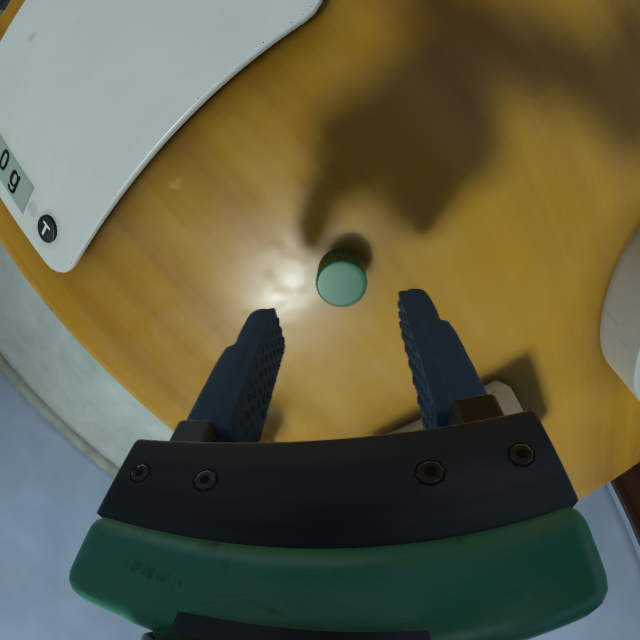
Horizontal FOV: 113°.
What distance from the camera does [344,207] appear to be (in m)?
0.150

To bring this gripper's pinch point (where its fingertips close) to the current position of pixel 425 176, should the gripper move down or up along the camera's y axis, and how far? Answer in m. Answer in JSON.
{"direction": "up", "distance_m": 0.068}

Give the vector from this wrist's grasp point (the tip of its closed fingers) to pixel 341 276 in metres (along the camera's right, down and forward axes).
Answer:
(0.003, -0.020, 0.025)

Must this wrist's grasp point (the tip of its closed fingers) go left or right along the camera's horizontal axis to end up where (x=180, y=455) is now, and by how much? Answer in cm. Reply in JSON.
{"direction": "left", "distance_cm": 3.3}

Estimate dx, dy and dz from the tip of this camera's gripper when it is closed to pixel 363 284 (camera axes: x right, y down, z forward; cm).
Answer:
(1.3, -1.6, 2.6)

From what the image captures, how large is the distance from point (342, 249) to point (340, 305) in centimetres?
2.8

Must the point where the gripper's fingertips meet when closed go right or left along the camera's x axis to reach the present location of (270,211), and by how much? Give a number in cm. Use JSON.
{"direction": "left", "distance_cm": 3.2}

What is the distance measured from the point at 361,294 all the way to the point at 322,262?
0.081 ft

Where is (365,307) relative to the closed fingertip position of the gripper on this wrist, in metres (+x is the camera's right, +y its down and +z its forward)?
(0.018, -0.007, 0.055)

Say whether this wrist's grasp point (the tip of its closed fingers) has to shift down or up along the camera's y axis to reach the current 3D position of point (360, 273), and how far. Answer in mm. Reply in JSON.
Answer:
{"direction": "up", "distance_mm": 21}

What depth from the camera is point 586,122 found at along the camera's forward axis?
109 mm

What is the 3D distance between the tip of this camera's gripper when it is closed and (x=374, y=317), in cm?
6.2

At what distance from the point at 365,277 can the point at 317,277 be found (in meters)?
0.022

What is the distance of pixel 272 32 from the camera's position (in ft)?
0.312

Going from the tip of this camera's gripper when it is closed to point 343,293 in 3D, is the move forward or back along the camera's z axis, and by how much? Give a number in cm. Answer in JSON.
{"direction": "forward", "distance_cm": 2.9}

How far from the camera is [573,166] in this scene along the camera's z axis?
0.404 ft

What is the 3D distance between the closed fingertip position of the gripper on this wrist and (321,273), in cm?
3.3

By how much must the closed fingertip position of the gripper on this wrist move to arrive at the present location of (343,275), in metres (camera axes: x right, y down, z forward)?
(0.003, -0.020, 0.025)

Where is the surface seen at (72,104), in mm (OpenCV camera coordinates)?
(-129, -112, 107)

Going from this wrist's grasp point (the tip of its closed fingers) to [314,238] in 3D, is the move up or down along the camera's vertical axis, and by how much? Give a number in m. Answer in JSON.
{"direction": "up", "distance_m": 0.041}
